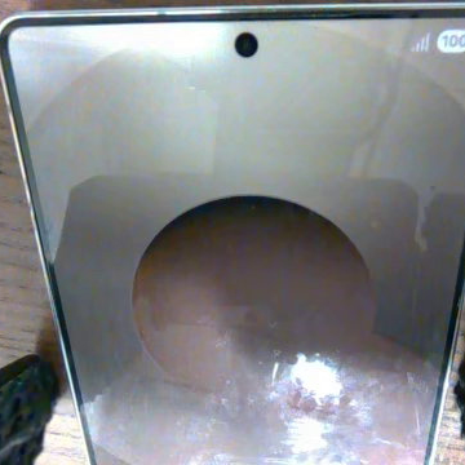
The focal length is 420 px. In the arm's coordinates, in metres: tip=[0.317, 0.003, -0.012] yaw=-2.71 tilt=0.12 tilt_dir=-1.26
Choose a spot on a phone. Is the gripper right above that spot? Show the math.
Phone: at (255, 140)
Spot straight below the gripper: (255, 381)
Error right in the image ≈ 0.000 m
Error up in the image ≈ 0.054 m
Image right, in the arm's axes = (cos(yaw), sin(yaw)) = (cos(-2.71), sin(-2.71)) = (-0.908, -0.418)
Image up, in the arm's axes = (-sin(yaw), cos(yaw)) = (0.418, -0.908)
Move = error right × image right + error up × image up = 0.000 × (-0.908, -0.418) + 0.054 × (0.418, -0.908) = (0.023, -0.049) m
New position = tip + move = (0.317, 0.003) + (0.023, -0.049) = (0.340, -0.046) m
Distance to move = √(0.023² + (-0.049)²) = 0.054 m
Lined up (within 0.02 m)? 0.054 ≥ 0.02, so no
